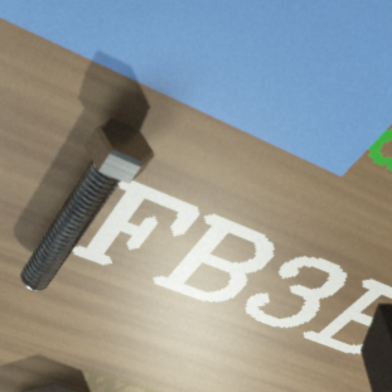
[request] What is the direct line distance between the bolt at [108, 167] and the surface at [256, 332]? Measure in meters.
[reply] 0.083 meters
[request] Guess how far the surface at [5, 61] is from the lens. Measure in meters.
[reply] 0.139 meters
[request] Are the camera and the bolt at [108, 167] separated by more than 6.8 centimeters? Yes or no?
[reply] yes
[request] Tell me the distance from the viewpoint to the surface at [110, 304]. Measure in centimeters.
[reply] 19.0 centimeters
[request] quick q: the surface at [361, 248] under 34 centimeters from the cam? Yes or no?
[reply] yes
